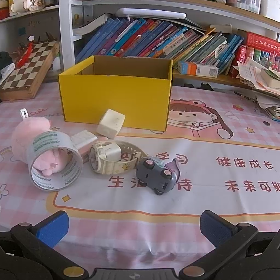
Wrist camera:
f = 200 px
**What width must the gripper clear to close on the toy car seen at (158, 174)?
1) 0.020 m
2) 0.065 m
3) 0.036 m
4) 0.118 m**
2

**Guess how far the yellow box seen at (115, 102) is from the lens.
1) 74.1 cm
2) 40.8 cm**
2

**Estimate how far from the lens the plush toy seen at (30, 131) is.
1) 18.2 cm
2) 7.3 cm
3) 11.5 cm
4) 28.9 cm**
4

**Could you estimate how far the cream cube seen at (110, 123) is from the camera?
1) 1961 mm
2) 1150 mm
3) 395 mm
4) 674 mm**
3

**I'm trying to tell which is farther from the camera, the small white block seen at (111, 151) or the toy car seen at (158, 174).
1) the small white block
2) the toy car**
1

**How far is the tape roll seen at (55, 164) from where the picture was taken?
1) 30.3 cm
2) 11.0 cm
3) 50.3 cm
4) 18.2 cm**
1

